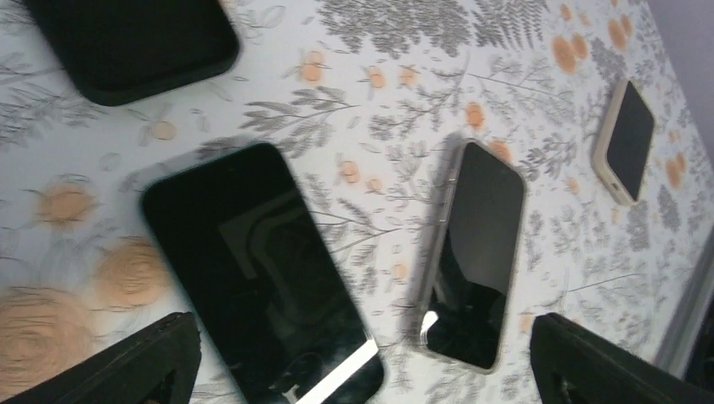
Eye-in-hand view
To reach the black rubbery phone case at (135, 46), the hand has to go left.
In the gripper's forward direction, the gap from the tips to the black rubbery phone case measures 10.3 centimeters.
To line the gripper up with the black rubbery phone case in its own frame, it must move 6.6 centimeters up.
